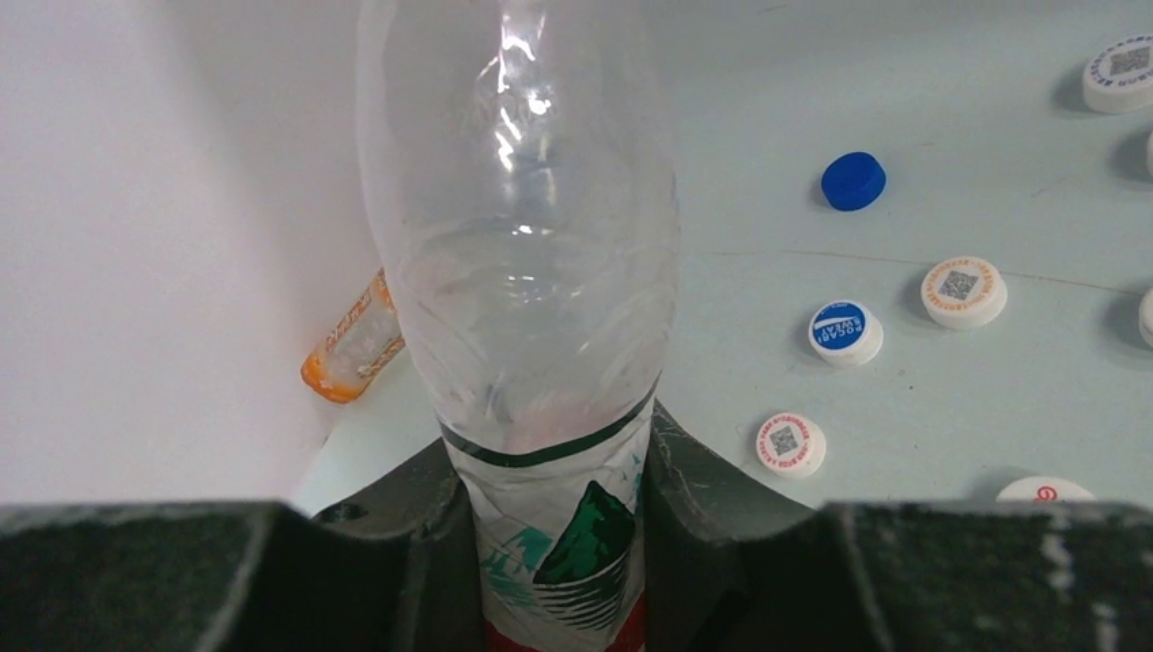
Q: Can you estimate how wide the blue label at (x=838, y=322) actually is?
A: I'd put it at 0.9 inches.
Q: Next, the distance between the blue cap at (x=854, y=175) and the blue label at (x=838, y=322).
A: Straight line: 3.5 inches.
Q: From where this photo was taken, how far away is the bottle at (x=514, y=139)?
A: It's roughly 3.1 inches from the lens.
